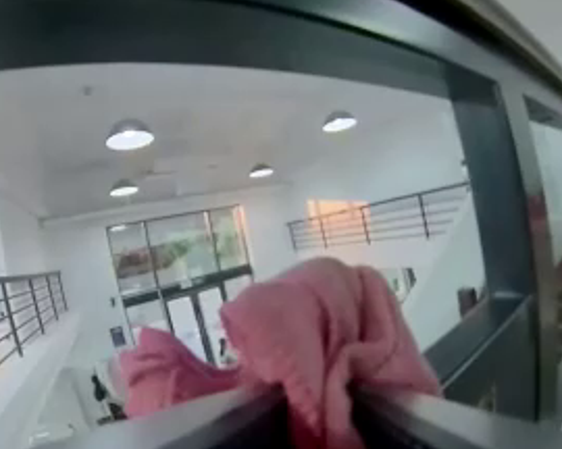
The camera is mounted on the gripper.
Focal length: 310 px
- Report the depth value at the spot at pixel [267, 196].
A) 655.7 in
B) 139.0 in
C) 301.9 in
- C
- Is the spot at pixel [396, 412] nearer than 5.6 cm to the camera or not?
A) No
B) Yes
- A
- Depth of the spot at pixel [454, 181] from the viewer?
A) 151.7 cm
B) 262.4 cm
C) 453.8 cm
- C
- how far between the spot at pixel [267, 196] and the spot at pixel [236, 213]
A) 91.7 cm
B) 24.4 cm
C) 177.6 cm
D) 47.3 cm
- A
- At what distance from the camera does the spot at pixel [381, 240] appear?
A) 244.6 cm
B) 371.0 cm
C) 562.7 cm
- C
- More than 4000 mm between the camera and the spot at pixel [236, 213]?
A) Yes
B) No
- A
